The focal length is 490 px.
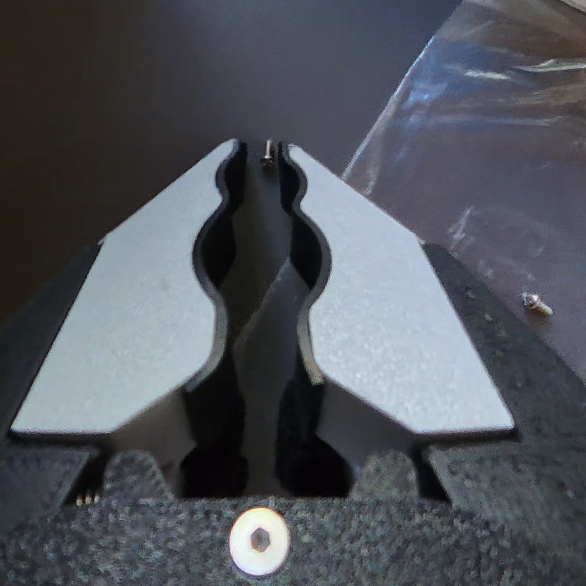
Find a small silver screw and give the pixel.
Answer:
[268,158]

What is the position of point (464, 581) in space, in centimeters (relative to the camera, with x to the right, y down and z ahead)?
(1.6, 2.6, 5.4)

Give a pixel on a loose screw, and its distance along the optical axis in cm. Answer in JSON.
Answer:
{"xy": [535, 303], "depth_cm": 15.2}

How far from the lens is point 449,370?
0.076 m

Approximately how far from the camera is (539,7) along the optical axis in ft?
0.486

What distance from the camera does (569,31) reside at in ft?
0.488

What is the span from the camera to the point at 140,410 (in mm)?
69

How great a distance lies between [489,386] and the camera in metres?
0.074

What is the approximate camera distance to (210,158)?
0.387 feet

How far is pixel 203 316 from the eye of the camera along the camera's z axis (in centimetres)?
8.2

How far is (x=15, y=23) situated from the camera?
143 millimetres

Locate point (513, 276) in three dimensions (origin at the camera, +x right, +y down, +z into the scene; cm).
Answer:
(6.5, -0.7, 15.3)
